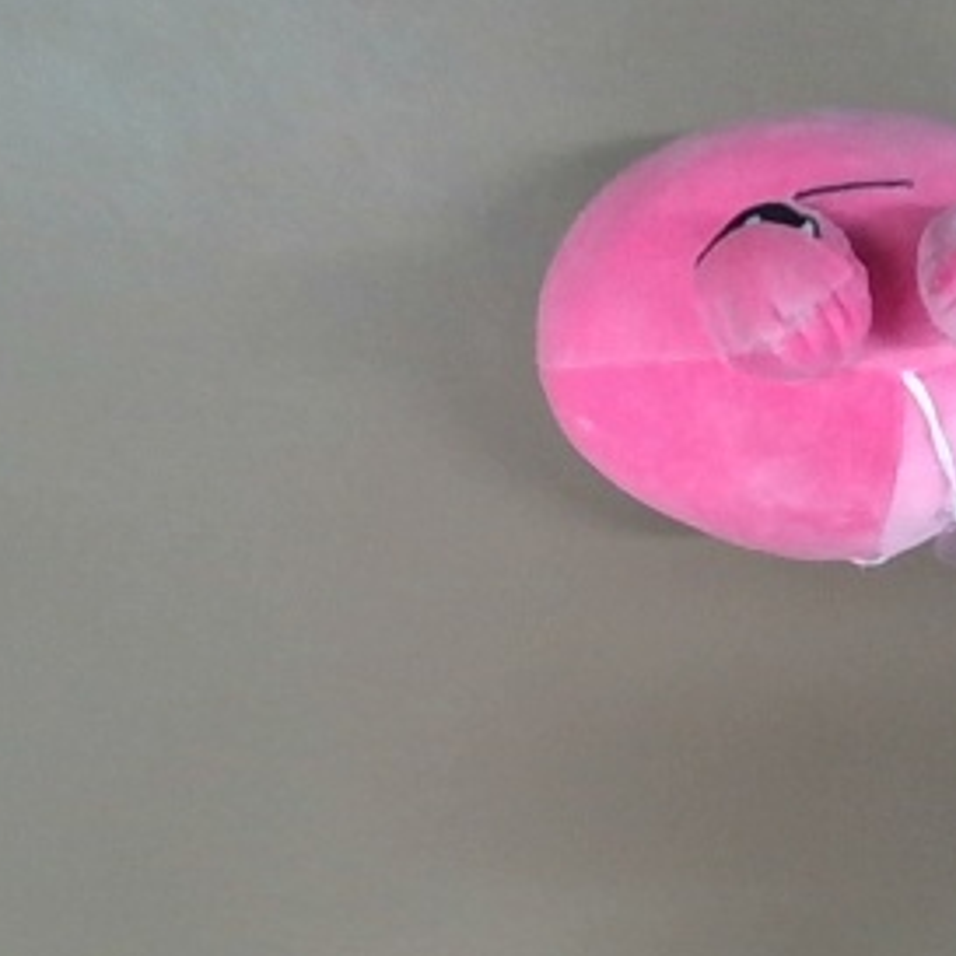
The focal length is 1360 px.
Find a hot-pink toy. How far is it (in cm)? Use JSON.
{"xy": [831, 323], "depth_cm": 33.3}
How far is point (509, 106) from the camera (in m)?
0.50
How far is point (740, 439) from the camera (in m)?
0.41
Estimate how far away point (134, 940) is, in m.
0.59
